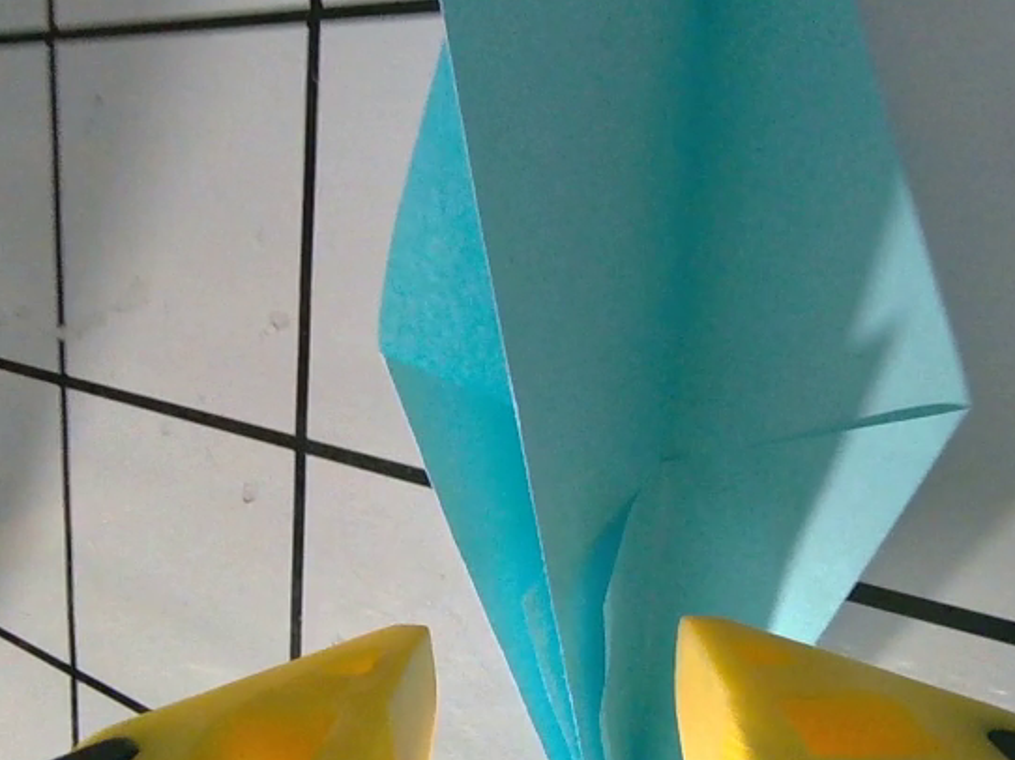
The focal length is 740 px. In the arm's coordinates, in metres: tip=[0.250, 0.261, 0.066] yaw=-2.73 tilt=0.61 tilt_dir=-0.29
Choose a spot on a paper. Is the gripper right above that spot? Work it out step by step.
Paper: pixel (671, 350)
Going straight down, the gripper lands at: (639, 584)
Error right in the image ≈ 0.002 m
Error up in the image ≈ 0.038 m
Image right, in the arm's axes = (cos(yaw), sin(yaw)) = (cos(-2.73), sin(-2.73)) = (-0.916, -0.400)
Image up, in the arm's axes = (-sin(yaw), cos(yaw)) = (0.400, -0.916)
Move = error right × image right + error up × image up = 0.002 × (-0.916, -0.400) + 0.038 × (0.400, -0.916) = (0.013, -0.036) m
Goal = tip + move = (0.250, 0.261) + (0.013, -0.036) = (0.263, 0.225) m
Distance to move = √(0.013² + (-0.036)²) = 0.038 m
Lined up (within 0.02 m)? 0.038 ≥ 0.02, so no
